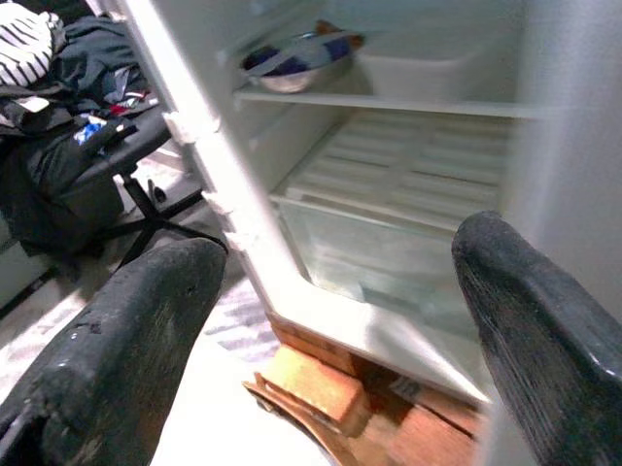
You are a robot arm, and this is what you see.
The range from the camera to pixel [250, 177] is 0.592 m.
The depth at pixel [489, 53] is 0.349 m.
The estimated depth of pixel [15, 139] from the camera is 0.932 m.
From where the picture was taken, pixel [345, 148] is about 0.650 m away.
Of pixel [333, 367] and pixel [552, 443], the camera is closer to pixel [552, 443].
Taking depth into account, pixel [333, 367] and pixel [489, 53] are 0.661 m apart.
Along the camera's viewing axis, pixel [15, 346] is 1.198 m out.
